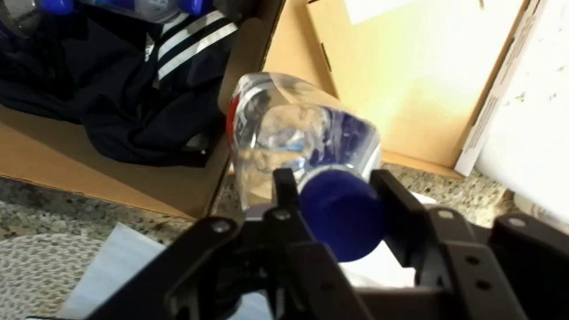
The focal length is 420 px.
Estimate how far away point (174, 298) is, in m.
0.09
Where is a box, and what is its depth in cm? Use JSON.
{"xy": [422, 27], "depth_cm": 60.4}
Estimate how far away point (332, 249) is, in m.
0.15
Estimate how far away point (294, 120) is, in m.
0.20
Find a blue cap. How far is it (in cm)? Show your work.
Location: (339, 199)
Opposite edges: (319, 173), (369, 253)
Apparent size = √((369 − 319)² + (253 − 173)²) = 94 px
True size ≈ 3.4 cm
Distance from the camera = focal length × true size ÷ apparent size = 420 × 3.4 ÷ 94 = 15.2 cm
